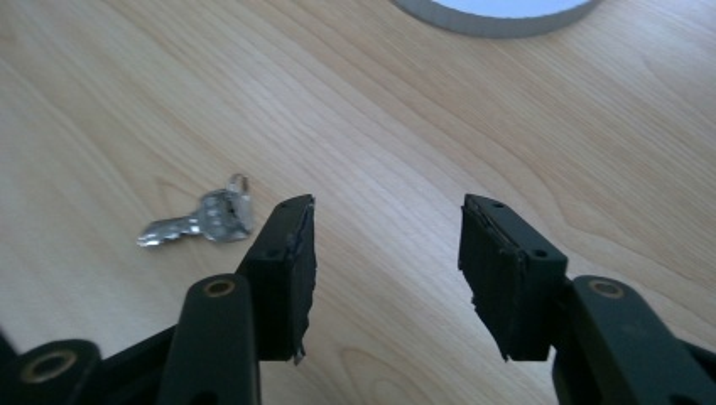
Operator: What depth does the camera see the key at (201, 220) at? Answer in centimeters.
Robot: 18.2 centimeters.
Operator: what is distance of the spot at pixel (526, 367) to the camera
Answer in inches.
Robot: Roughly 6.5 inches from the viewpoint.
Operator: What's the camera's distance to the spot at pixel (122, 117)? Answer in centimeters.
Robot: Looks like 20.7 centimeters.
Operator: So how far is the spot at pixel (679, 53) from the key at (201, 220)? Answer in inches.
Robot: Around 11.0 inches.
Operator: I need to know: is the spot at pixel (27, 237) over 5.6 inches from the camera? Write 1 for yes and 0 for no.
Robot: 1
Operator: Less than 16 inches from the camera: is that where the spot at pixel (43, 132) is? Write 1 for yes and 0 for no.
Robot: 1
